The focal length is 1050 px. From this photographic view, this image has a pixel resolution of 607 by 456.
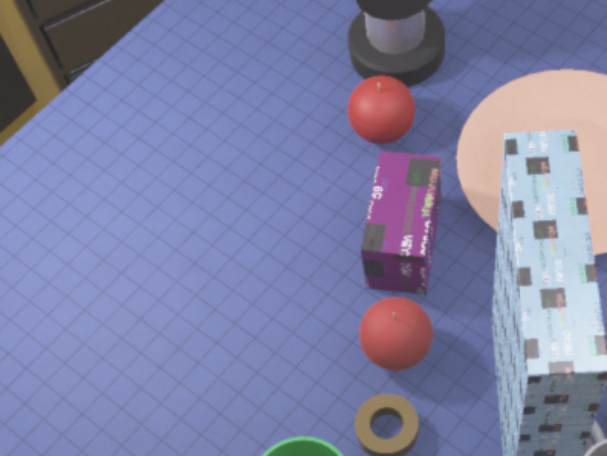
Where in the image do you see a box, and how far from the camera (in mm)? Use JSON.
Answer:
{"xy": [545, 320], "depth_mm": 697}

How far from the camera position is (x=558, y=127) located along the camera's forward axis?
1150 mm

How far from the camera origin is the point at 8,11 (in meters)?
2.61

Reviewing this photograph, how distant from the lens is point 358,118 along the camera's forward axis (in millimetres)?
1132

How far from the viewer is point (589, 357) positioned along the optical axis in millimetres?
679

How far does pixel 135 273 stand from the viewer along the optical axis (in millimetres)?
1124

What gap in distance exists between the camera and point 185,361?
1.06 metres

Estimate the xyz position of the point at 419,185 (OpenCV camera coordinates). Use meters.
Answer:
(0.116, -0.042, 1.043)

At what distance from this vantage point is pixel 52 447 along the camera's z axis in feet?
3.38

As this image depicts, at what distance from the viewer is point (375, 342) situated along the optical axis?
982 millimetres
